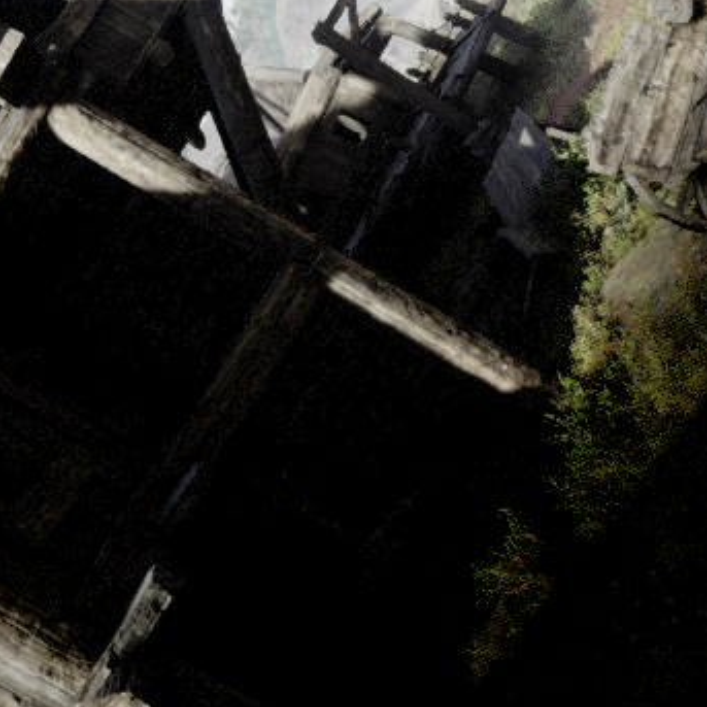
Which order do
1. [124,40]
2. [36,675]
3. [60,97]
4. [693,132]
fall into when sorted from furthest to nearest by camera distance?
[124,40] > [60,97] > [693,132] > [36,675]

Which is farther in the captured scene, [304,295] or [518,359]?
[518,359]

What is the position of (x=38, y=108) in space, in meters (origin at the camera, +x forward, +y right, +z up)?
(5.12, -2.64, 2.05)

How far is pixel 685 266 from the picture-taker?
18.4 ft

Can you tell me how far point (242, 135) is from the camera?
7.65 meters

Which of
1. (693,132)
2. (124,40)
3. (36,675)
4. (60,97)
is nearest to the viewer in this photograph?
(36,675)

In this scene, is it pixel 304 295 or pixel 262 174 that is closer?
pixel 304 295

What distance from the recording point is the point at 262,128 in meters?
7.72

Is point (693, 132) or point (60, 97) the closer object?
point (693, 132)

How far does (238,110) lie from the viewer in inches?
299

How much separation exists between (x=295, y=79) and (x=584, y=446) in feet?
51.4

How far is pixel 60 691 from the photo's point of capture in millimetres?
3138

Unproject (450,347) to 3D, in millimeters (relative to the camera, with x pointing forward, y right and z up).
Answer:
(5770, 794, 72)

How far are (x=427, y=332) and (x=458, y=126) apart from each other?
26.6 ft

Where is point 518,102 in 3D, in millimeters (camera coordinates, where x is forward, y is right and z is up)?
(16617, 4011, 6293)

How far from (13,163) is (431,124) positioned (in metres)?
12.5

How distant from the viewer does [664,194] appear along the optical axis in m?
6.64

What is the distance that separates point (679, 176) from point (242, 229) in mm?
3287

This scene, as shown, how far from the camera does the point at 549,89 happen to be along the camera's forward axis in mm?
13338

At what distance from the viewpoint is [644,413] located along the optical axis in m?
5.15

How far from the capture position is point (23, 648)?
312cm

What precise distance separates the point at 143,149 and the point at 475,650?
5212 mm

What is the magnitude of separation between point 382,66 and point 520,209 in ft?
13.6
